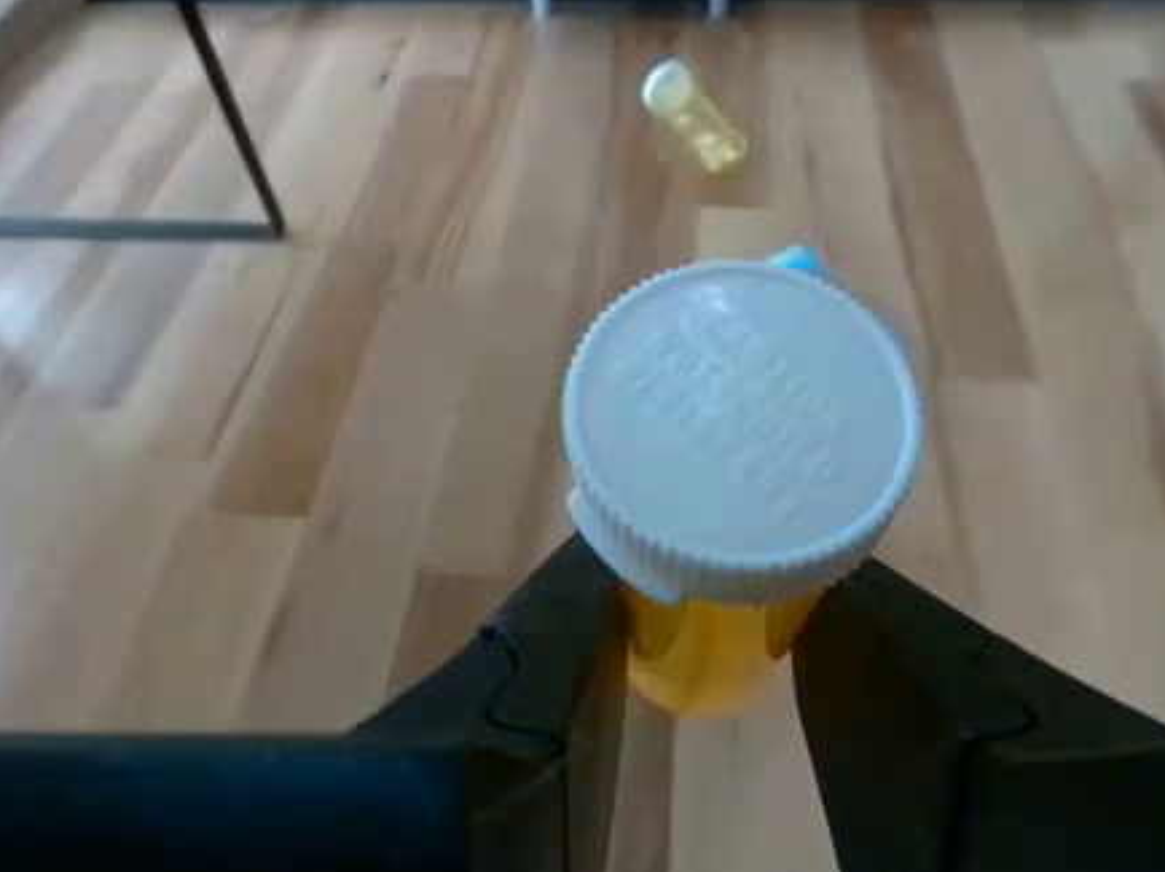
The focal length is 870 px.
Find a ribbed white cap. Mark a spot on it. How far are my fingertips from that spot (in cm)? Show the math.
Where the fingertips would meet: at (722, 567), depth ≈ 11.0 cm
Ribbed white cap: at (742, 427), depth ≈ 6.5 cm
Forward = object depth - fingertip depth = 6.5 - 11.0 = -4.5 cm
Right of the fingertips ≈ -0.3 cm
Down from the fingertips ≈ -1.8 cm
Straight-line distance = √(forward² + right² + down²) = √((-4.5)² + (-0.3)² + (-1.8)²) = 4.9 cm
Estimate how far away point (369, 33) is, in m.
0.525
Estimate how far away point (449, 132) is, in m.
0.453
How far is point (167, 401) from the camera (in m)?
0.343
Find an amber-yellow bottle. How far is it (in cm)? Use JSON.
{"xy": [715, 637], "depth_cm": 8.3}
